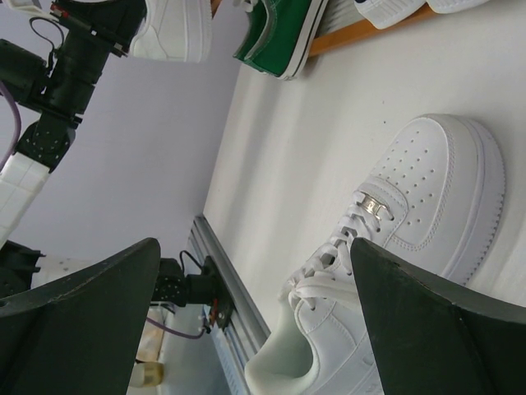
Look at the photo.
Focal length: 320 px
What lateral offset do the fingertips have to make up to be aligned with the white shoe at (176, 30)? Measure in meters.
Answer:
About 0.115 m left.
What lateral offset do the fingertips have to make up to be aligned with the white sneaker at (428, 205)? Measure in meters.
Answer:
About 0.122 m right.
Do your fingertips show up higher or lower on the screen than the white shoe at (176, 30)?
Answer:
The fingertips are lower in the image.
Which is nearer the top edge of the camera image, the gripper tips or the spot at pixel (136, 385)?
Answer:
The gripper tips are closer to the top edge than the spot at pixel (136, 385).
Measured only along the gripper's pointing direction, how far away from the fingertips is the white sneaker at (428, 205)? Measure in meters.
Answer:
About 0.063 m, forward only.
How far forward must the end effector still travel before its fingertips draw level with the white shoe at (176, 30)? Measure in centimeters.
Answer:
About 38.4 cm along the axis.
